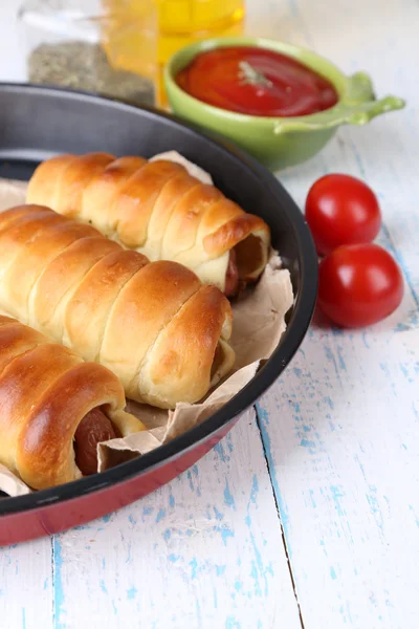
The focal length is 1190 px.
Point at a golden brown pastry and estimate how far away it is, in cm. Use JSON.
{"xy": [157, 214], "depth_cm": 53.2}
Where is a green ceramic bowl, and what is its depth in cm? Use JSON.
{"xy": [278, 131], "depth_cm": 57.2}
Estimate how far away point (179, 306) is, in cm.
48.6
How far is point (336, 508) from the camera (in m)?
0.47
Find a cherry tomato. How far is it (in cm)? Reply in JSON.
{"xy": [359, 285], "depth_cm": 52.7}
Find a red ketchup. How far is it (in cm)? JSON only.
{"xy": [256, 82], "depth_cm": 61.4}
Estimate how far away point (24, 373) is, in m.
0.45
